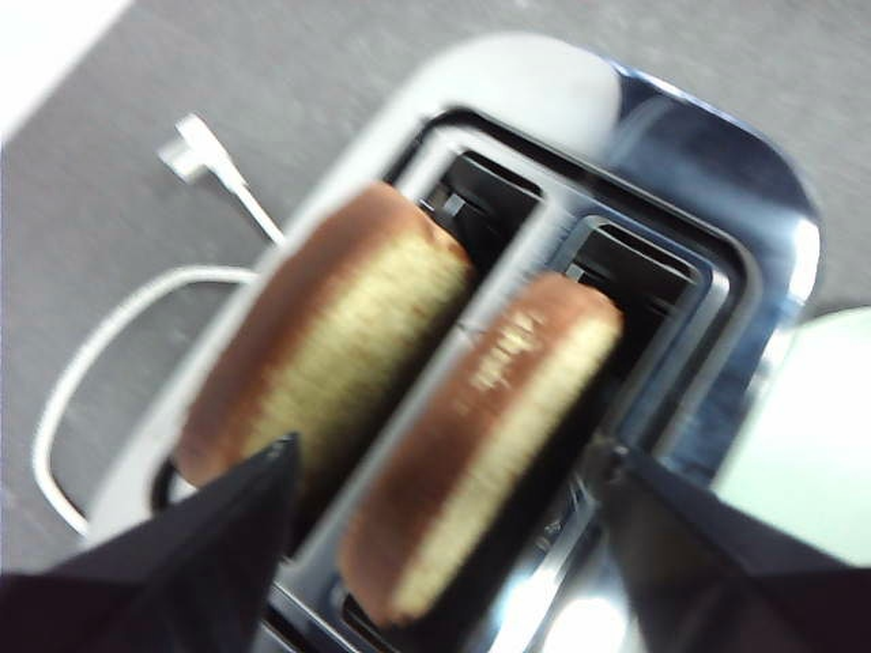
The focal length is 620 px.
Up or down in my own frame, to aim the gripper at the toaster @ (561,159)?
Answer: up
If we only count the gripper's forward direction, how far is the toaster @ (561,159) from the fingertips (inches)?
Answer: 3.9 inches
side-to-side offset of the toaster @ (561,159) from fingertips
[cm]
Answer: right 3.9 centimeters
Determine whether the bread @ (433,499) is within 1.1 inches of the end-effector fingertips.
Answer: yes
